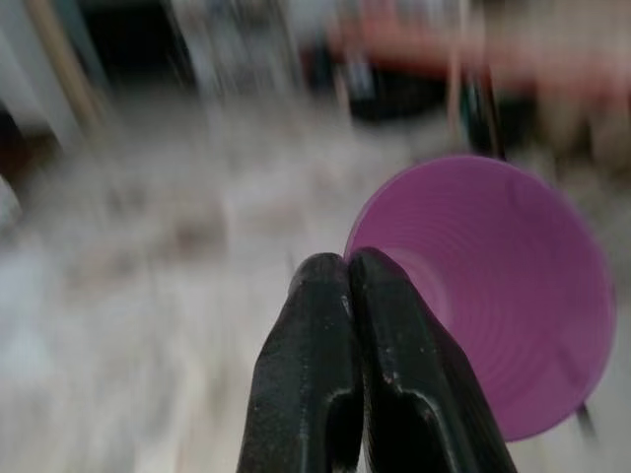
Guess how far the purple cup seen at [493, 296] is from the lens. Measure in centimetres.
about 14.1 cm
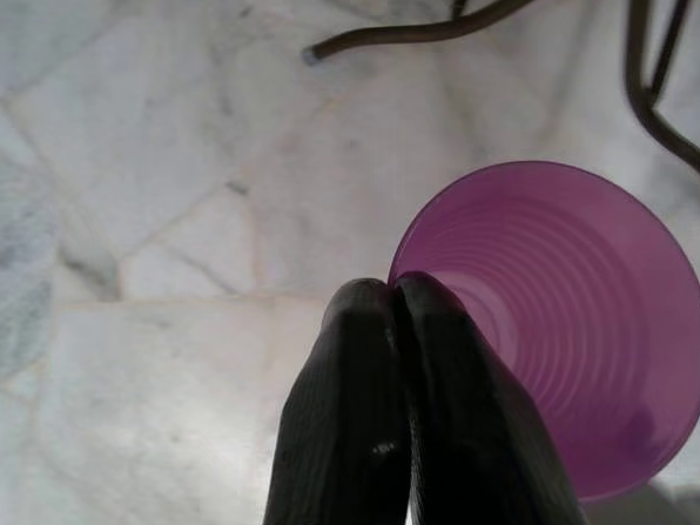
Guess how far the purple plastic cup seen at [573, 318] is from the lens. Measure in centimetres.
about 14.3 cm
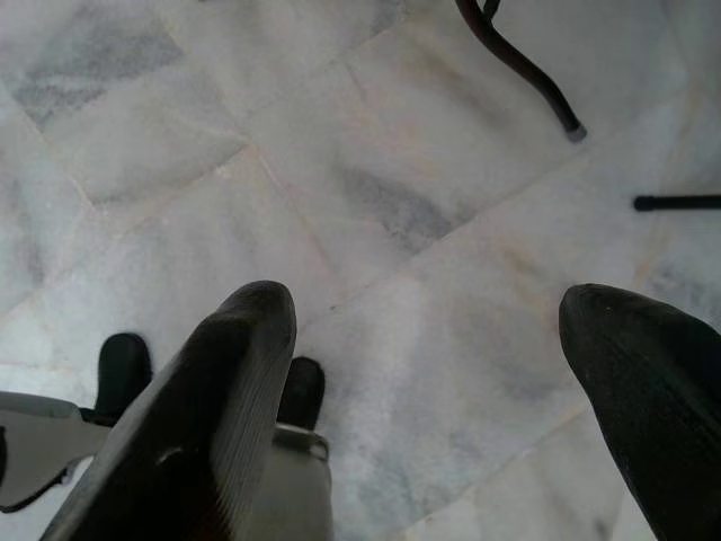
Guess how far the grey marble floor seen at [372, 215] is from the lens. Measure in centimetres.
about 67.7 cm
